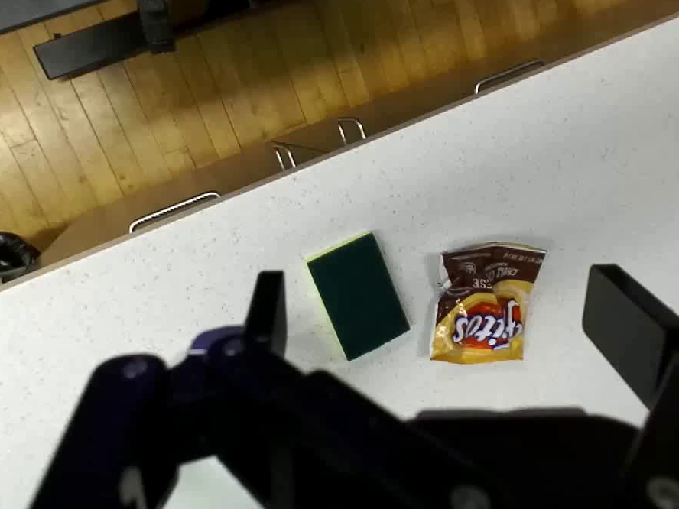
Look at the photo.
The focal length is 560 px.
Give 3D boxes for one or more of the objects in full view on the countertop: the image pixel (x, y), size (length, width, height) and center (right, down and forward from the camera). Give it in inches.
- Fritos chip bag: [482, 311], [4.9, 4.3, 1.6], [5.6, 1.9, 22.6] in

